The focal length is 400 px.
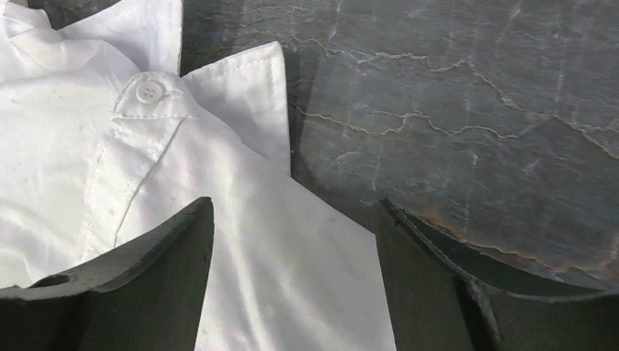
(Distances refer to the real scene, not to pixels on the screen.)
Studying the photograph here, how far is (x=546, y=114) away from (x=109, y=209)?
0.631 ft

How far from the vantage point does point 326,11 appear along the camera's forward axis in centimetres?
19.0

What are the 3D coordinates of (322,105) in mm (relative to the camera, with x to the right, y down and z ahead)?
(6, -33, 191)

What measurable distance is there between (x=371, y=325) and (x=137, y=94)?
142mm

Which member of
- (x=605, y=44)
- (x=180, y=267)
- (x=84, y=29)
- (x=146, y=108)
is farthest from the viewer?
(x=84, y=29)

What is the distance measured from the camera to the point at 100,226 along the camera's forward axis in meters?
0.189

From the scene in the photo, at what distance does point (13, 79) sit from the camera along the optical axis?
9.30 inches

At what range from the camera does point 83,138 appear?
0.635 ft

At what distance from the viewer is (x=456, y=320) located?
0.074m

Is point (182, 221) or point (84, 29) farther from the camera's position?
point (84, 29)

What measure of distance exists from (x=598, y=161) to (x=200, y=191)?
6.26 inches

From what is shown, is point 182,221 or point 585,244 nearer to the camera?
point 182,221

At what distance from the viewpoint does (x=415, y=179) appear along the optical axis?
0.577 ft

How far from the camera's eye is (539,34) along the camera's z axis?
0.522 feet

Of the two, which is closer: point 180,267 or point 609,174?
point 180,267

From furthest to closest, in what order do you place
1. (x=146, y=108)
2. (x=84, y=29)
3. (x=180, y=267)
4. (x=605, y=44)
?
1. (x=84, y=29)
2. (x=146, y=108)
3. (x=605, y=44)
4. (x=180, y=267)

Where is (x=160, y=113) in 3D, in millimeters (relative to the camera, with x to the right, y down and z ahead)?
(-67, -28, 176)

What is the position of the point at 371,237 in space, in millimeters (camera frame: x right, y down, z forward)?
(27, 27, 177)

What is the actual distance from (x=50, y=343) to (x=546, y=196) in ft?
0.543

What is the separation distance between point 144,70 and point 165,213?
78 millimetres

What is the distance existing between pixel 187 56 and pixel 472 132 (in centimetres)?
15.3

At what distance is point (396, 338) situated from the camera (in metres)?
0.119

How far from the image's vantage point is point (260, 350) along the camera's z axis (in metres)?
0.167
